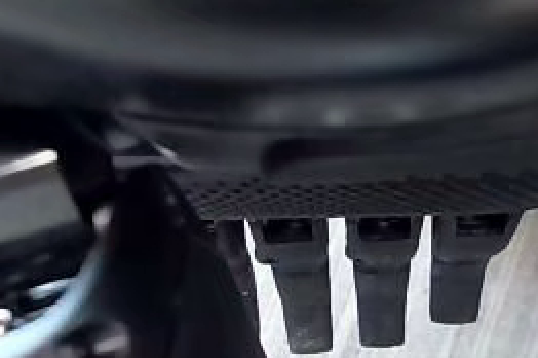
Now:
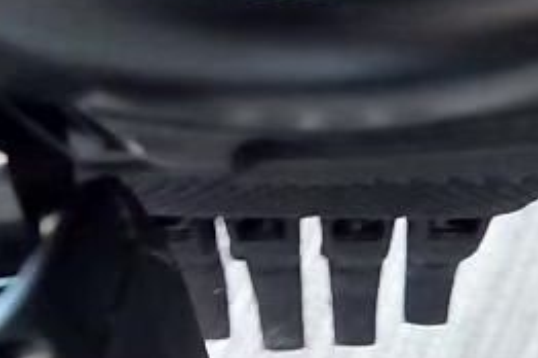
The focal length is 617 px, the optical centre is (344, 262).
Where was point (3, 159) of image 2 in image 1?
moved
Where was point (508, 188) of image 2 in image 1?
on the gripper
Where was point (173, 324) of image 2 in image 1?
on the gripper
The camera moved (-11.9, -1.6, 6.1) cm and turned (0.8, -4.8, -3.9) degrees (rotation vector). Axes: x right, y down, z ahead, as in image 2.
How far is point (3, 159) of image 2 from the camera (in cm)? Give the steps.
In image 1: it moved, so can't triangulate
Depth ≈ 5.3 cm
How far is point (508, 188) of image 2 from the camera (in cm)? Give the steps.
In image 1: it moves with the camera, so can't triangulate
Depth ≈ 8.6 cm
